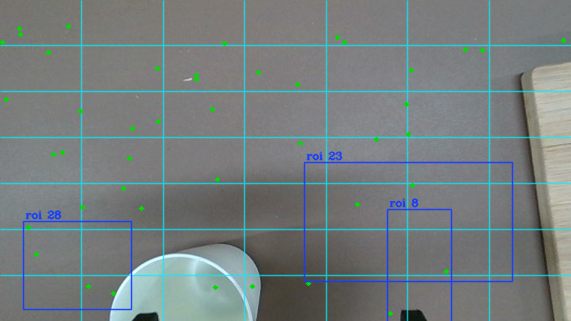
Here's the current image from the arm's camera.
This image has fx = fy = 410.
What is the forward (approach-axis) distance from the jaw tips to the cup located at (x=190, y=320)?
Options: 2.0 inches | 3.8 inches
3.8 inches

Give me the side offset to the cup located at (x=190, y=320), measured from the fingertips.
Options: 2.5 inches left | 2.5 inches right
2.5 inches left

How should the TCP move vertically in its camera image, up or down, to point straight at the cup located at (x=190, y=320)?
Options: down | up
down

